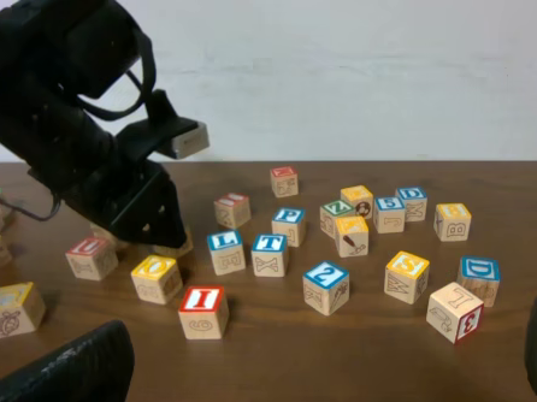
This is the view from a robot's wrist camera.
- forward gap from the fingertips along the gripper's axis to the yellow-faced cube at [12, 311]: 7 inches
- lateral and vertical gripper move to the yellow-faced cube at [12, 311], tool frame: Left: 10 inches; down: 5 inches
